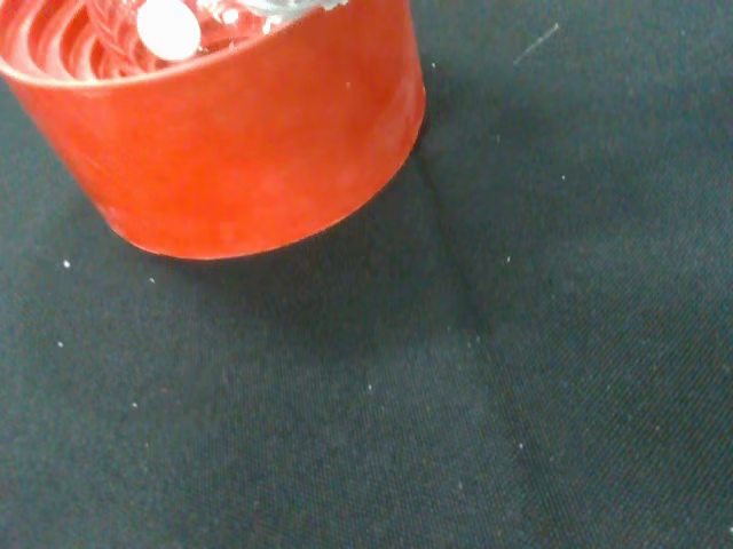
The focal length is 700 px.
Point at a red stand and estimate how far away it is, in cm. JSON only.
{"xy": [241, 137], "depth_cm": 13.8}
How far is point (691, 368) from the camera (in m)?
0.120
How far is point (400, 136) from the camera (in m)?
0.165
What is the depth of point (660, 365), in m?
0.122
